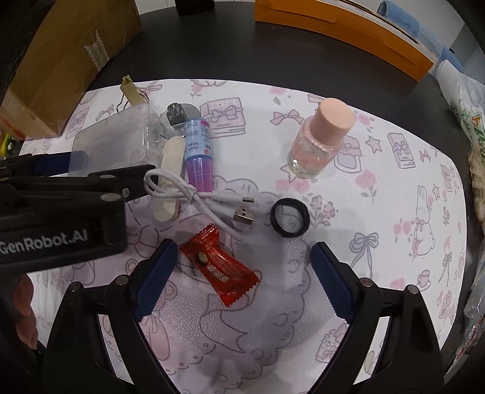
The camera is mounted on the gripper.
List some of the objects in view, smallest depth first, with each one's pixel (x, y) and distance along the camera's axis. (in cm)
pink glass bottle: [320, 138]; 9.0 cm
red candy wrapper: [230, 279]; 9.9 cm
clear plastic box: [131, 136]; 11.0 cm
white USB cable: [215, 205]; 11.2 cm
wooden nail file: [165, 210]; 11.5 cm
blue and purple tube: [199, 157]; 11.7 cm
black hair tie: [300, 207]; 11.8 cm
gold binder clip: [135, 95]; 14.1 cm

